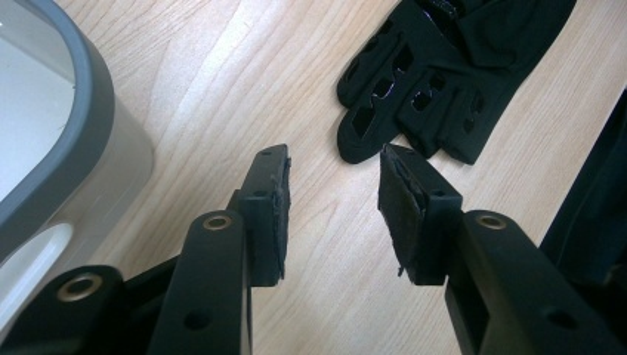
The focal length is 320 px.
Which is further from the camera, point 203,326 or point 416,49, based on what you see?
point 416,49

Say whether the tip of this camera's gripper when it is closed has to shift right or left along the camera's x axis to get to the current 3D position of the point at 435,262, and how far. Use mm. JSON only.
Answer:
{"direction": "right", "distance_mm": 22}

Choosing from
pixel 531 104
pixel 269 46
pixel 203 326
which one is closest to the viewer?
pixel 203 326

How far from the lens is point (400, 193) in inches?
3.61

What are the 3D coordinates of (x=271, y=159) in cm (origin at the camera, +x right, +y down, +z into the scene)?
(-1.3, -0.6, 10.2)

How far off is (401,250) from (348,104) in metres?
0.120

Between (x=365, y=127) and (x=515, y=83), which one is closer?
(x=365, y=127)

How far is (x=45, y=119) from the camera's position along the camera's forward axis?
16.8 cm

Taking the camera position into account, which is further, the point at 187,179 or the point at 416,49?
the point at 416,49

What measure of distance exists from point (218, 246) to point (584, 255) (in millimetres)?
284

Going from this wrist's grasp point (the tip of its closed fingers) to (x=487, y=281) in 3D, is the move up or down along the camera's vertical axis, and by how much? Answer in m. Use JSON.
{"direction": "down", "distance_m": 0.018}

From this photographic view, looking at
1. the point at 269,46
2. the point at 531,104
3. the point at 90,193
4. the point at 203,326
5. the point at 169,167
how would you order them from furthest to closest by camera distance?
the point at 531,104 → the point at 269,46 → the point at 169,167 → the point at 90,193 → the point at 203,326

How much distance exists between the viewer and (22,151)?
0.164m

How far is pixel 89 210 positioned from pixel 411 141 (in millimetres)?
167

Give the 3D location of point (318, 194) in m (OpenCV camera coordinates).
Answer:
(0.003, 0.010, 0.187)

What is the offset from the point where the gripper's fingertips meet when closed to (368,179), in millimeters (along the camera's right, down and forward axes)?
(23, -1, 82)

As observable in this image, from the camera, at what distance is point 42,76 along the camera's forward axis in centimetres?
17.0

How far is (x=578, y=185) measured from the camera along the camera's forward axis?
25.2cm

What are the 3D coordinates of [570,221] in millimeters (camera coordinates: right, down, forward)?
(201, 34, 249)

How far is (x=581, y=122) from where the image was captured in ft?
0.747

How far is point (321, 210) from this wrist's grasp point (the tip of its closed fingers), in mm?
76

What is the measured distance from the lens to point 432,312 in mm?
188

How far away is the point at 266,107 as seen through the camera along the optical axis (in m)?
0.189

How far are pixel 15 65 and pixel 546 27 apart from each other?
32.8cm

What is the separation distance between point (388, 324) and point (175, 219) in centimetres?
13.2

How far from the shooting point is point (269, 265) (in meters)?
0.084

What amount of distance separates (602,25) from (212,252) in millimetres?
327
